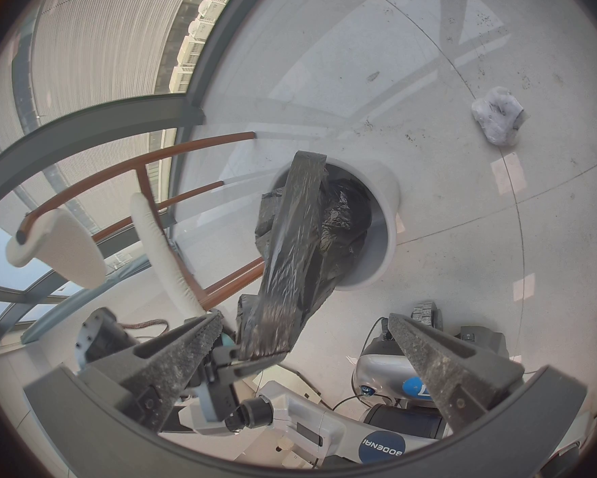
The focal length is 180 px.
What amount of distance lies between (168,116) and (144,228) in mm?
646

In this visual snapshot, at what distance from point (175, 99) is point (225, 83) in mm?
331

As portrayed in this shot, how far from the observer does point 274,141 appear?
0.51 metres

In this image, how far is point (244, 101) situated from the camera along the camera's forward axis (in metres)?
0.51

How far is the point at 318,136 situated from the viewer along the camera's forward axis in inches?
16.67

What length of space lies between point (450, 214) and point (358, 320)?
50.8 cm

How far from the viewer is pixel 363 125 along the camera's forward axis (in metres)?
0.35

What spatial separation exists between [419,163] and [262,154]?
48.5cm

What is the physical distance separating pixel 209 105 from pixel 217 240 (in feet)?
2.56

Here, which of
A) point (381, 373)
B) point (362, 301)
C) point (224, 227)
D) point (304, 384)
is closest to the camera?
point (381, 373)

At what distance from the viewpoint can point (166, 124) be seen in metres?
0.57

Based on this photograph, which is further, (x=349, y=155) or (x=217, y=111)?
(x=217, y=111)

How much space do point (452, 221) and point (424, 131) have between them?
214mm

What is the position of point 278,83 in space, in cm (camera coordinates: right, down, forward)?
(-6.4, -45.7, 40.7)

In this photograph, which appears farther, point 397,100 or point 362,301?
point 362,301

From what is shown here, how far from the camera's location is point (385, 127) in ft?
1.05

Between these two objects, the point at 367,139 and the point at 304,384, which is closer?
the point at 367,139

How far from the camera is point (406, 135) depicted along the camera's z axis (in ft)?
0.99

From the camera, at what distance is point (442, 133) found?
0.835 feet

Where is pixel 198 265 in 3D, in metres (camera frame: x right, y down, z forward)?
(-1.056, 0.280, 1.696)

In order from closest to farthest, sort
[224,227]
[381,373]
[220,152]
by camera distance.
[381,373]
[220,152]
[224,227]

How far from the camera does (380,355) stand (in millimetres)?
363

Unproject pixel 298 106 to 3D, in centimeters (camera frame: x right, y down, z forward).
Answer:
(-0.4, -36.6, 41.3)
